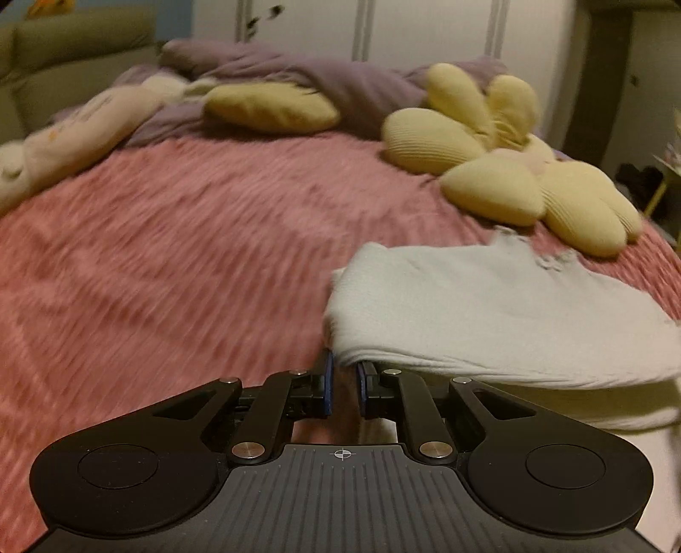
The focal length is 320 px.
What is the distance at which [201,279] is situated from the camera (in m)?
0.258

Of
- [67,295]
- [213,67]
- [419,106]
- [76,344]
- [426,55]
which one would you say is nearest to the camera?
[76,344]

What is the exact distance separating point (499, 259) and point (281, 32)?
209.5 cm

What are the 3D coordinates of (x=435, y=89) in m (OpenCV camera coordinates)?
(0.170, -0.346, 0.483)

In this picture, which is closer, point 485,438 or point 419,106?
point 485,438

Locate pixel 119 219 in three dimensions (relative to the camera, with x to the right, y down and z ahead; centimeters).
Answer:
(-27.5, -7.7, 32.1)

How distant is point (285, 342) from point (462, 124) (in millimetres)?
503

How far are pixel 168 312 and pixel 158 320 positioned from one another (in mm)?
11

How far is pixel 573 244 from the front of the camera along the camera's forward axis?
13.74 inches

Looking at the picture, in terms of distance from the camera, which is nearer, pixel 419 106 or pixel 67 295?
pixel 67 295

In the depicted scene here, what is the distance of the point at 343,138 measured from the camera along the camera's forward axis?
0.595m

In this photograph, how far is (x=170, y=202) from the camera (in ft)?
1.168

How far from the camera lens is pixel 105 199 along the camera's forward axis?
360mm

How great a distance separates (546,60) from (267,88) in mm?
1919

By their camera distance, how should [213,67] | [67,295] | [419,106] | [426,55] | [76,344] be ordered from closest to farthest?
1. [76,344]
2. [67,295]
3. [419,106]
4. [213,67]
5. [426,55]

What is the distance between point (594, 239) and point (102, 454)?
1.632ft

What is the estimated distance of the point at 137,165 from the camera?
454 millimetres

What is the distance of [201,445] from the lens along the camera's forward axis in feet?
0.193

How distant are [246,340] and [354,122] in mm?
559

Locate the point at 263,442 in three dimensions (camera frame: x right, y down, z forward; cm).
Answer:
(-1.7, 3.6, 6.3)

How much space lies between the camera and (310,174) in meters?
0.444

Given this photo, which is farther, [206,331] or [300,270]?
[300,270]

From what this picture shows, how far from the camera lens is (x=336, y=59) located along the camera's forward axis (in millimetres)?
605
